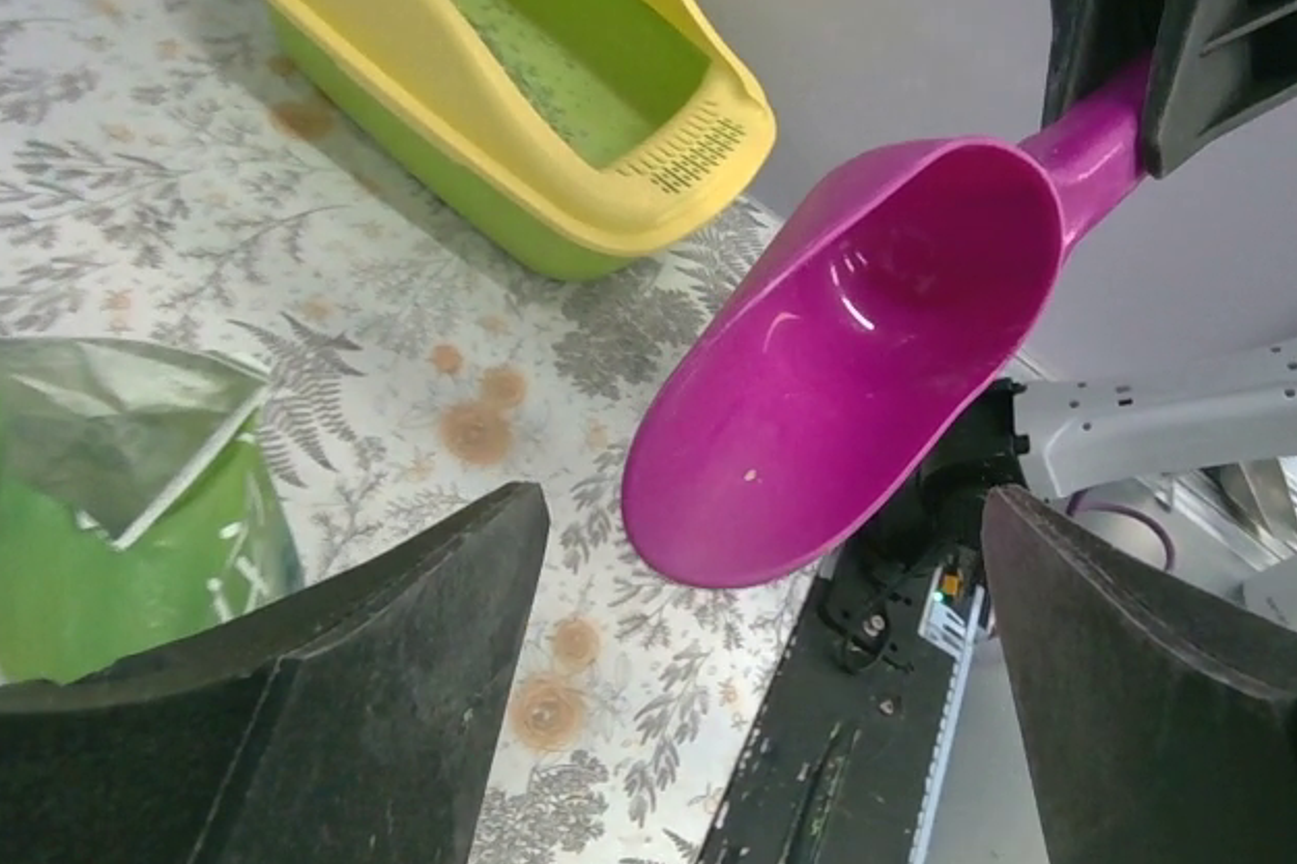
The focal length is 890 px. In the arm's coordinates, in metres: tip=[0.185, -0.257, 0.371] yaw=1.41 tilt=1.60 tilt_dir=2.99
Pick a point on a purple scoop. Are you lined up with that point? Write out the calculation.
Purple scoop: pixel (873, 322)
Spot straight below the gripper: (739, 521)
Offset right in the image ≈ 0.027 m
Offset up in the image ≈ 0.055 m
Image right, in the arm's axes = (cos(yaw), sin(yaw)) = (cos(1.41), sin(1.41)) = (0.160, 0.987)
Image up, in the arm's axes = (-sin(yaw), cos(yaw)) = (-0.987, 0.160)
Move = offset right × image right + offset up × image up = 0.027 × (0.160, 0.987) + 0.055 × (-0.987, 0.160) = (-0.050, 0.035) m
Target = tip + move = (0.185, -0.257) + (-0.050, 0.035) = (0.135, -0.222) m
Distance to move = √((-0.050)² + 0.035²) = 0.061 m
Lined up (within 0.02 m)? 0.061 ≥ 0.02, so no
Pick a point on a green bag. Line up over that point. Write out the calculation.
Green bag: pixel (19, 487)
Spot straight below the gripper: (739, 521)
Offset right in the image ≈ -0.128 m
Offset up in the image ≈ 0.026 m
Image right, in the arm's axes = (cos(yaw), sin(yaw)) = (cos(1.41), sin(1.41)) = (0.160, 0.987)
Image up, in the arm's axes = (-sin(yaw), cos(yaw)) = (-0.987, 0.160)
Move = offset right × image right + offset up × image up = -0.128 × (0.160, 0.987) + 0.026 × (-0.987, 0.160) = (-0.046, -0.122) m
Target = tip + move = (0.185, -0.257) + (-0.046, -0.122) = (0.139, -0.379) m
Distance to move = √((-0.046)² + (-0.122)²) = 0.130 m
Already lined up (within 0.02 m)? 0.130 ≥ 0.02, so no
